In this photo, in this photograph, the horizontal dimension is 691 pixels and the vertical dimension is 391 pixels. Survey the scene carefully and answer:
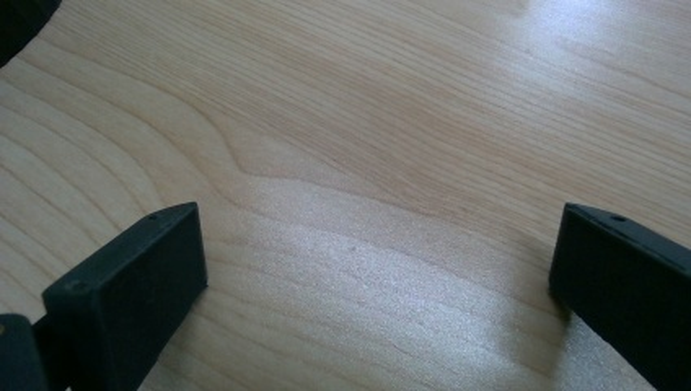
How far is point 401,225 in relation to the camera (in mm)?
106

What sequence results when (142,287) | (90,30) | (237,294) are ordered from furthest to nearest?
(90,30) → (237,294) → (142,287)

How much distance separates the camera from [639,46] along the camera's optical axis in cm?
13.7

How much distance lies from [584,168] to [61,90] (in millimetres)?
184

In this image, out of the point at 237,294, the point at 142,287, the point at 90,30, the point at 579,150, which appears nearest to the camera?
the point at 142,287

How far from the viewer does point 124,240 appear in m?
0.066

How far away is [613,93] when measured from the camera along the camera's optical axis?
128 mm

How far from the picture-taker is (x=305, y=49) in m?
0.136

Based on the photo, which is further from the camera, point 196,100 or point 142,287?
point 196,100

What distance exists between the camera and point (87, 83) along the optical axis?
12.9cm

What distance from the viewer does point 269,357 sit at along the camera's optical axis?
89 mm

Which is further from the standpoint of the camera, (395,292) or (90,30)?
(90,30)

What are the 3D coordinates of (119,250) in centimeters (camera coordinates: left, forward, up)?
(4.0, 6.3, -1.0)

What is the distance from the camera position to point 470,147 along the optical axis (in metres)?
0.118

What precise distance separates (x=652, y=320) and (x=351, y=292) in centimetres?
6.3

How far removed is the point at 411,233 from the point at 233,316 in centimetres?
5.4

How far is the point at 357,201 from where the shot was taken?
10.9 centimetres

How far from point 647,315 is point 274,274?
82 millimetres

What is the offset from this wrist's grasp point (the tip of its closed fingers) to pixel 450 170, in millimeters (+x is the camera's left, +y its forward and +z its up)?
(-25, 2, 15)

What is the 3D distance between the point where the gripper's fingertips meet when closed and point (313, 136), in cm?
3.3

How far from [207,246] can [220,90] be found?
0.193 ft

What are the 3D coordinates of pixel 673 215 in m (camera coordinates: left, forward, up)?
(-0.101, 0.108, -0.006)

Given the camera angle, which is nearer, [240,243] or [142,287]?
[142,287]

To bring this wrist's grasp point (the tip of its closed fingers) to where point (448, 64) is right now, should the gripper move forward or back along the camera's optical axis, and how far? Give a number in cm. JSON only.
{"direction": "forward", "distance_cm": 2.1}

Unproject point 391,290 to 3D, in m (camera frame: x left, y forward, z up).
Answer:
(-0.013, 0.097, -0.026)

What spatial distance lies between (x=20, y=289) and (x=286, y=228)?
0.242 ft

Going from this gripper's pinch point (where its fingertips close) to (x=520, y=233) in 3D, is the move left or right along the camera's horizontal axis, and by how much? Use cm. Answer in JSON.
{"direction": "right", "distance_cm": 4.3}
